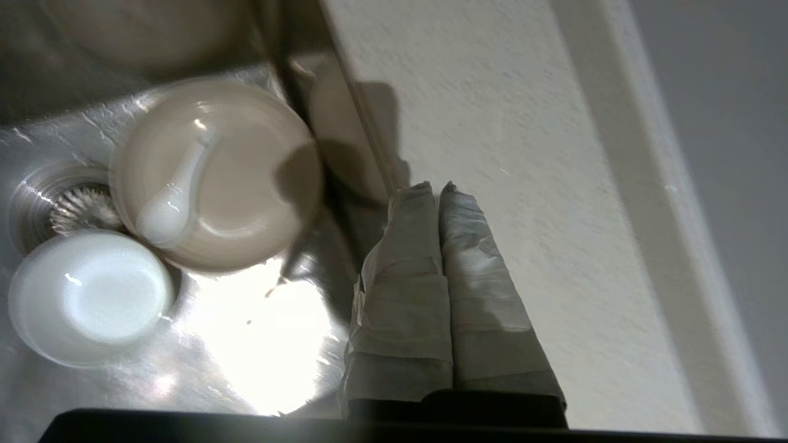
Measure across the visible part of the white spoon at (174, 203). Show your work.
Real span ~ 12.3 cm
Endpoints: (149, 241), (216, 143)
Span in pixels = sqrt((216 - 149)**2 + (241 - 143)**2) = 119 px
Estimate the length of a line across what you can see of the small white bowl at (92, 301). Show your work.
Real span ~ 12.9 cm
Endpoints: (50, 239), (125, 350)
Span in pixels = sqrt((125 - 50)**2 + (350 - 239)**2) = 134 px
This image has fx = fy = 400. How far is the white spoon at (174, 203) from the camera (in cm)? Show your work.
Depth = focal length * real span / span in pixels = 400 * 12.3 / 119 = 41.3 cm
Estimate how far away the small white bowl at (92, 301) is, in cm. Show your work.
Depth = focal length * real span / span in pixels = 400 * 12.9 / 134 = 38.5 cm
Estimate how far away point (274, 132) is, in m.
0.442
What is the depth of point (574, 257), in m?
0.284
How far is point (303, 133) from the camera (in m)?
0.444
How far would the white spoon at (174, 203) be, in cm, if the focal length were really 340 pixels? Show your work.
Depth = focal length * real span / span in pixels = 340 * 12.3 / 119 = 35.1 cm
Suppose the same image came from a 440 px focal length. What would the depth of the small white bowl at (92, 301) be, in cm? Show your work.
Depth = focal length * real span / span in pixels = 440 * 12.9 / 134 = 42.4 cm
